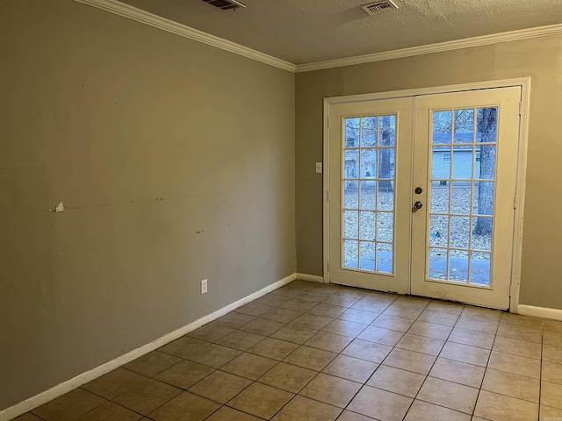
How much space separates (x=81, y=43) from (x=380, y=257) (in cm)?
320

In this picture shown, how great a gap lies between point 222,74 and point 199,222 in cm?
128

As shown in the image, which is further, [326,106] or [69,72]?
[326,106]

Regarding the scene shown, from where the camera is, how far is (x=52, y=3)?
7.58 ft

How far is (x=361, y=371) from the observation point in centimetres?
265

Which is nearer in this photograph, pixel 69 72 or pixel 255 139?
pixel 69 72

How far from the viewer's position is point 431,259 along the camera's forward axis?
396cm

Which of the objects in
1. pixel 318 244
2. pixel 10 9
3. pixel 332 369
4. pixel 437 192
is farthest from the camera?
pixel 318 244

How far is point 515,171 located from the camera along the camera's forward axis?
11.5 ft

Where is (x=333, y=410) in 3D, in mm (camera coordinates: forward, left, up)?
(2240, -283, -1084)

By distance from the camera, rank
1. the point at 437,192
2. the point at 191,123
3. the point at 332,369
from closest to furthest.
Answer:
the point at 332,369
the point at 191,123
the point at 437,192

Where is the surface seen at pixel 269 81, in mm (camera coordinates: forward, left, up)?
(4121, 118, 1293)

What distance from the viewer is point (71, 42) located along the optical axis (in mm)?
2418

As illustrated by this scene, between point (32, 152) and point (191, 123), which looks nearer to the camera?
point (32, 152)

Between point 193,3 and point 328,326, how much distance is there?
258 cm

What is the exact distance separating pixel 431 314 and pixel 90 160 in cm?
297

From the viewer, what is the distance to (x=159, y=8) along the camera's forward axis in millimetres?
2730

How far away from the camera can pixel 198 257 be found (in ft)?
11.1

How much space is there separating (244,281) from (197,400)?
165 centimetres

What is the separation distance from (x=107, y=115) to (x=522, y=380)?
3.06 meters

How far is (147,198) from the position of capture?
2.92 metres

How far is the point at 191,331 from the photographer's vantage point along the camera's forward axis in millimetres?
3350

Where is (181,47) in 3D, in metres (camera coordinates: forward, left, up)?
(3.14, 0.76, 1.24)
